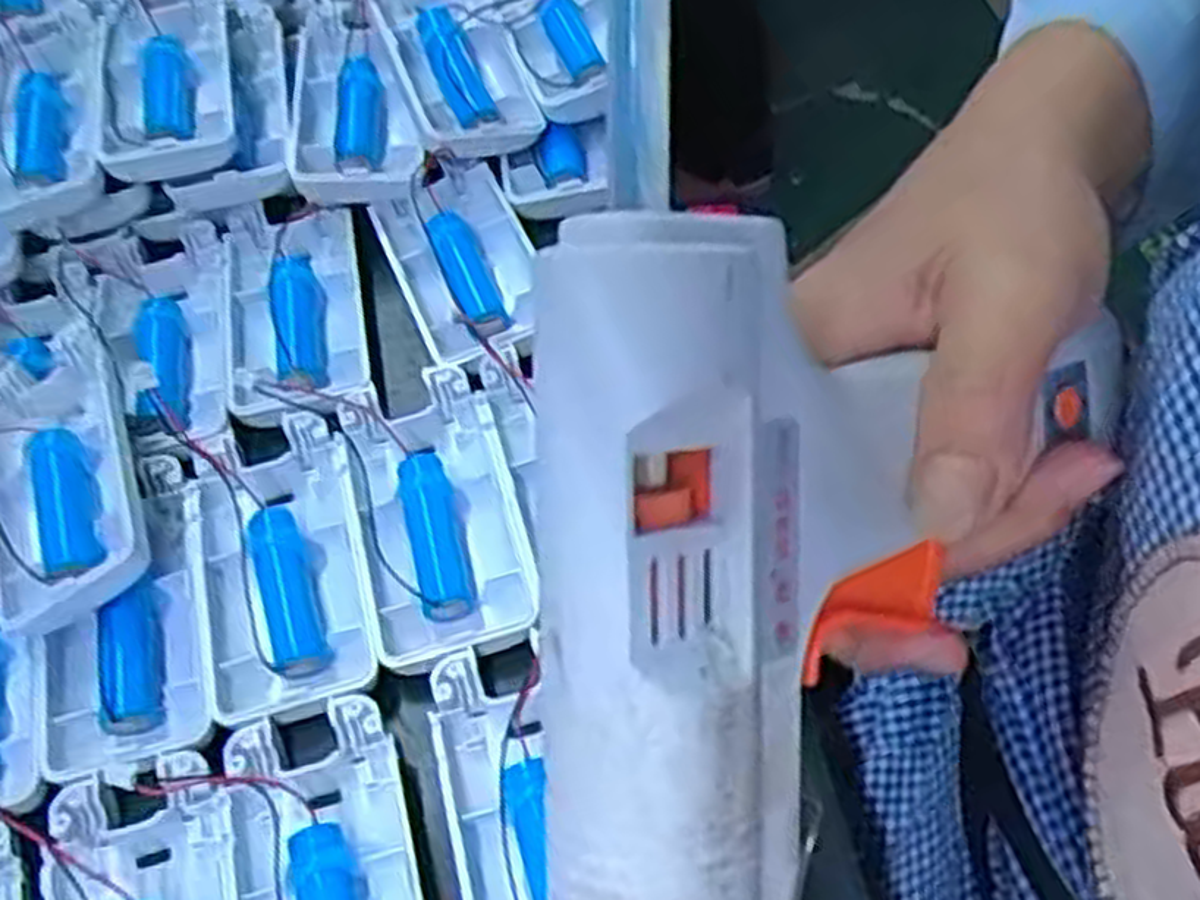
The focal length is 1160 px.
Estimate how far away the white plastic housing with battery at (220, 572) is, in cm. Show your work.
Edge pixels: (293, 412), (333, 698)
True size ≈ 8.3 cm
Size in pixels = √((333 − 293)² + (698 − 412)²) = 289 px
Depth = focal length × true size / size in pixels = 1160 × 8.3 / 289 = 33.3 cm
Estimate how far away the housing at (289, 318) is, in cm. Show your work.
Edge pixels: (265, 216), (265, 427)
True size ≈ 6.9 cm
Size in pixels = 427 − 216 = 211 px
Depth = focal length × true size / size in pixels = 1160 × 6.9 / 211 = 37.9 cm
